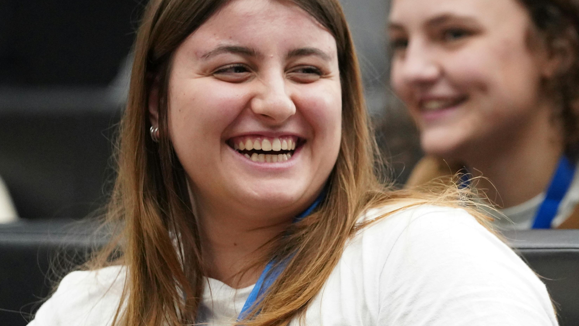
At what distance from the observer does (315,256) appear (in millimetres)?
3639

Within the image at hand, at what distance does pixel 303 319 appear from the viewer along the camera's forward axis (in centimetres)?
351

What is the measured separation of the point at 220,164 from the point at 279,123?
4.0 inches

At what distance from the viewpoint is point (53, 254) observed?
185 inches

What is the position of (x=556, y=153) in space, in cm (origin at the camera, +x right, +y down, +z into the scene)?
(51, -2, 545)

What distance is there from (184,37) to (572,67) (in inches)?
68.9

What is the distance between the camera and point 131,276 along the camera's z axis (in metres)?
3.80

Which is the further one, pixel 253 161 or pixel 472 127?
pixel 472 127

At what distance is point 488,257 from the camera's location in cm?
347

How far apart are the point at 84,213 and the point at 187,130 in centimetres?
462

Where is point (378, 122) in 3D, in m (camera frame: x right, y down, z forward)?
(0.18, -0.08, 5.95)

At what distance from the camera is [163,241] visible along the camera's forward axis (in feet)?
12.6

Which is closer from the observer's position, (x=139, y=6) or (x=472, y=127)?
(x=472, y=127)

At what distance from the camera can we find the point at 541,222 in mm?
5243

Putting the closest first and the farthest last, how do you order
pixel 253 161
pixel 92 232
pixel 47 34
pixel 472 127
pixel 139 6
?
pixel 253 161, pixel 92 232, pixel 472 127, pixel 139 6, pixel 47 34

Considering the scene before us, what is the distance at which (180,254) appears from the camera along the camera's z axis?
3888 mm

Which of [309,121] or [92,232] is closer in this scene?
[309,121]

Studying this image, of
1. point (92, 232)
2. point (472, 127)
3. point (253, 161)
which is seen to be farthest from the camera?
point (472, 127)

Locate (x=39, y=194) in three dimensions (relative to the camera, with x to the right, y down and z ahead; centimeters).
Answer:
(-77, 10, 891)

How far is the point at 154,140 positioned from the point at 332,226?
37cm

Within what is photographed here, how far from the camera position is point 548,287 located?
406cm

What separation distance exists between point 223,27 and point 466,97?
5.62ft

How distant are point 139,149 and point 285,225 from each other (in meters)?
0.25
